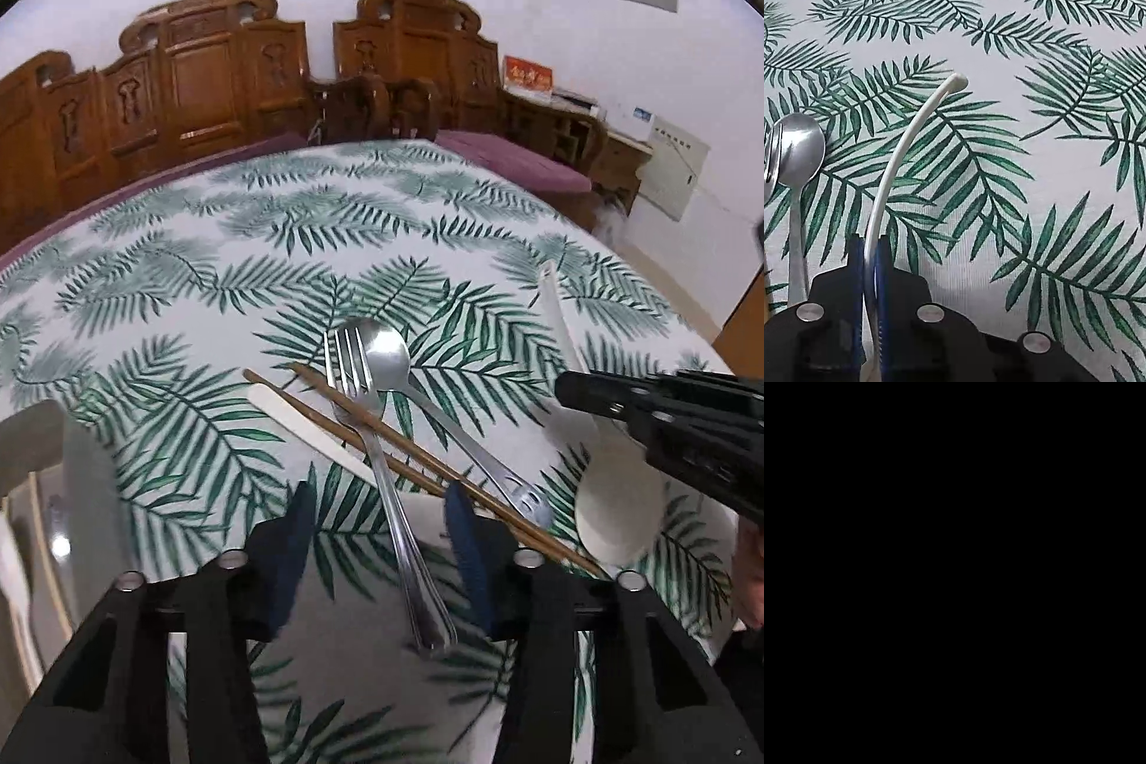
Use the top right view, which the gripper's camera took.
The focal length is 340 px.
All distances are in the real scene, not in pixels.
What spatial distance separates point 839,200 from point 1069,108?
0.516 feet

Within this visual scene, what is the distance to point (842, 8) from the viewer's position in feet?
1.09

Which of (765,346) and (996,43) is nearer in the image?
(765,346)

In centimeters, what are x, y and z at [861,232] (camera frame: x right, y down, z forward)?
(-4.8, 2.2, 17.2)

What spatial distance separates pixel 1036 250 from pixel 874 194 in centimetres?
9.2

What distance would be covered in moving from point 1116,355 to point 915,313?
0.11 m

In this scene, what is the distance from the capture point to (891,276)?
3.82 inches

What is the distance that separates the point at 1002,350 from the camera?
0.08 m

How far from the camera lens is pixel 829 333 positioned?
72 mm

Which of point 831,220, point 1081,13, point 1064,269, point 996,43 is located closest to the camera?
point 1064,269

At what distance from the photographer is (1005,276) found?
156 millimetres

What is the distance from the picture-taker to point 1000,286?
154 mm

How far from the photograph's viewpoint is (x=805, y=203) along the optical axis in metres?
0.18

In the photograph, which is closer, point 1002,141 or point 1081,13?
point 1002,141

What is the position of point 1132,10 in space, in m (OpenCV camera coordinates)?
(0.207, -0.181, 0.294)

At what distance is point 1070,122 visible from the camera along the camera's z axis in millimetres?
207

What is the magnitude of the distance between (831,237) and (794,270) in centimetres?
2.6

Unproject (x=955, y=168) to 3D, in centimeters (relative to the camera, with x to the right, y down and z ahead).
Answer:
(0.0, -1.3, 19.3)

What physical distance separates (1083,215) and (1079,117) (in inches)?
2.84

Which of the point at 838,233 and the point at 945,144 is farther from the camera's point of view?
the point at 945,144

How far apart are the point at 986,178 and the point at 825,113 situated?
12.6 centimetres

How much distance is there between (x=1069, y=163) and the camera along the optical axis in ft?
0.62

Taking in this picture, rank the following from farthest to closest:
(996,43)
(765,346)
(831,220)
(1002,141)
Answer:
(996,43) → (1002,141) → (831,220) → (765,346)
